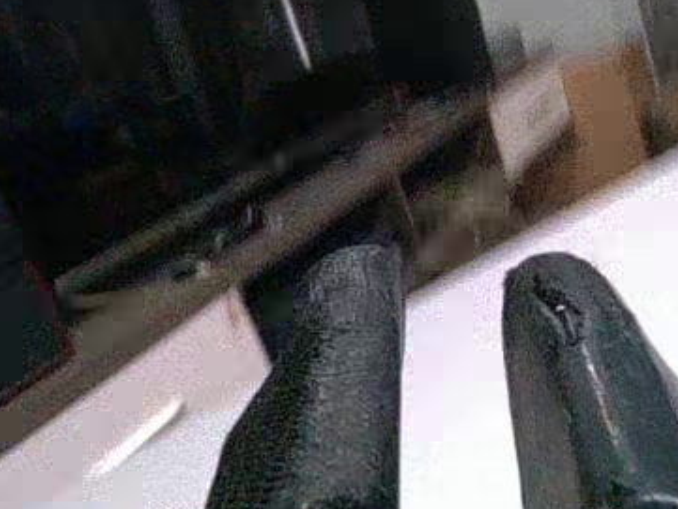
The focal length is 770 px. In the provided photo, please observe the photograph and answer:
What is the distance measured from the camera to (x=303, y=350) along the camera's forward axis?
0.237 feet

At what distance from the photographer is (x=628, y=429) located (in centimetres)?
6.3

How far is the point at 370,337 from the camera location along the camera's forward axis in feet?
0.245

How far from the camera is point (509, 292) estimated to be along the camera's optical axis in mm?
89

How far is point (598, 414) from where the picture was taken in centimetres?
6.4

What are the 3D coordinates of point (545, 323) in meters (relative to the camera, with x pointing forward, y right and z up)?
(0.076, 0.021, -0.007)

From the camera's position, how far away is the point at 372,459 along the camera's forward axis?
6.3cm

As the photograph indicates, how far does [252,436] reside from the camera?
6.6 centimetres

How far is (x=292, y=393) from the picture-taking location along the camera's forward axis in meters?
0.068

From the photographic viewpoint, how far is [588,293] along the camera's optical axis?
77 mm
